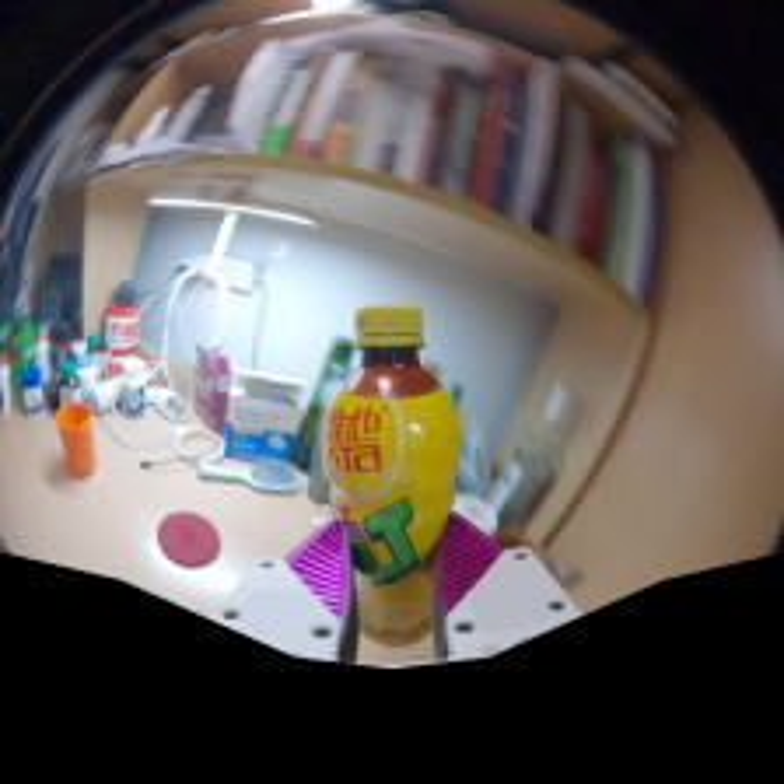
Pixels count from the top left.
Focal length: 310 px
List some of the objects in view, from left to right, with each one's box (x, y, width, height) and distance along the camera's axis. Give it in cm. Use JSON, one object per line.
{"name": "red round coaster", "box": [158, 511, 62, 56], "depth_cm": 28.4}
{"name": "green bottle", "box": [290, 336, 64, 136], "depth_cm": 49.0}
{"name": "clear glass bottle", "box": [486, 385, 92, 143], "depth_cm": 43.1}
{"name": "book", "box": [574, 147, 35, 119], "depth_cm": 30.1}

